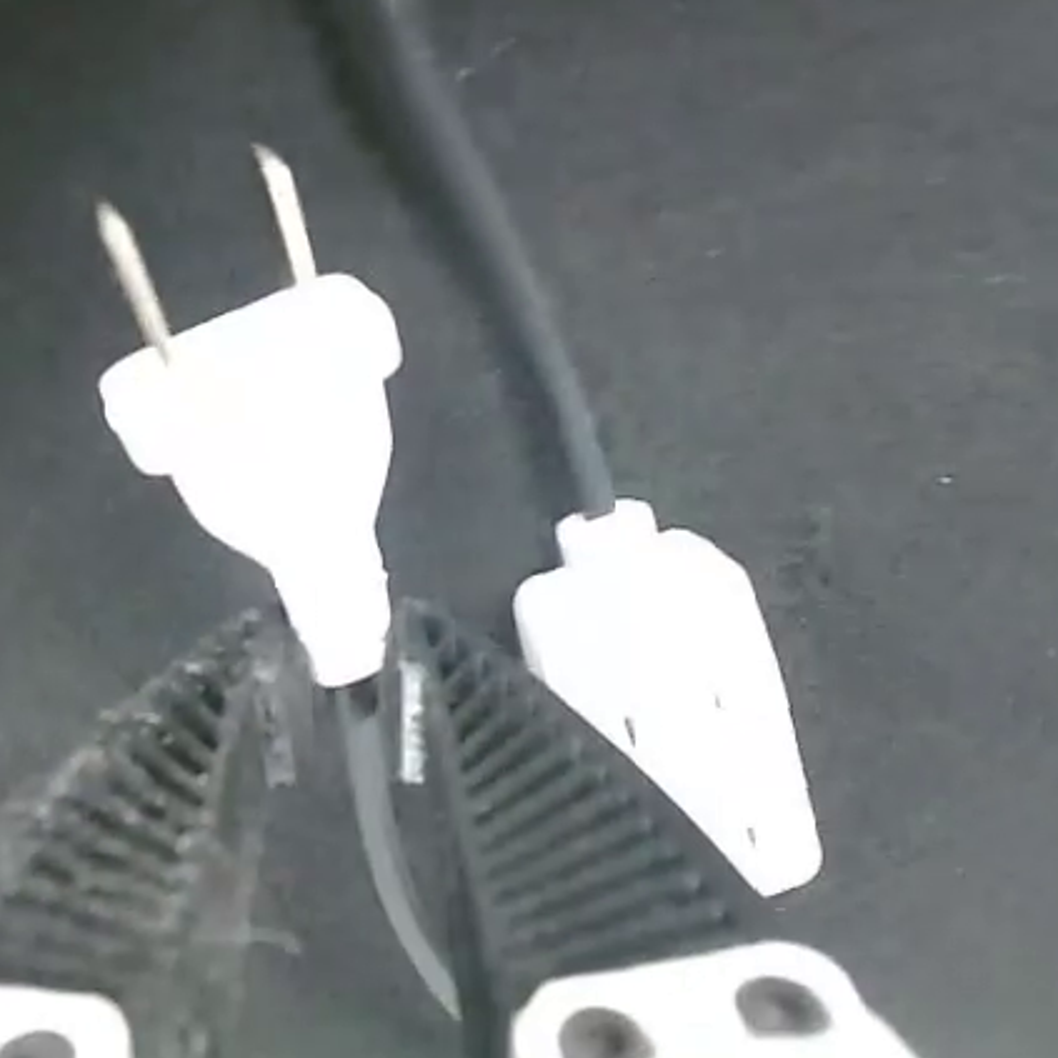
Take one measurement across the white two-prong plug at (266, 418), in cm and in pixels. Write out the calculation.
Real size ≈ 2.7 cm
Edges: (176, 484), (393, 328)
Size in the image = √((393 − 176)² + (484 − 328)²) = 267 px
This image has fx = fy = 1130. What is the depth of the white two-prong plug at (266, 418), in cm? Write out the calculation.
Depth = focal length × real size ÷ size in the image = 1130 × 2.7 ÷ 267 = 11.4 cm
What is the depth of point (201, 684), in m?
0.114
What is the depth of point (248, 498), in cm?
11.5
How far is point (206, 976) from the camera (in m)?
0.090
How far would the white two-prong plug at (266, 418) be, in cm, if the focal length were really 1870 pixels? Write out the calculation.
Depth = focal length × real size ÷ size in the image = 1870 × 2.7 ÷ 267 = 18.9 cm
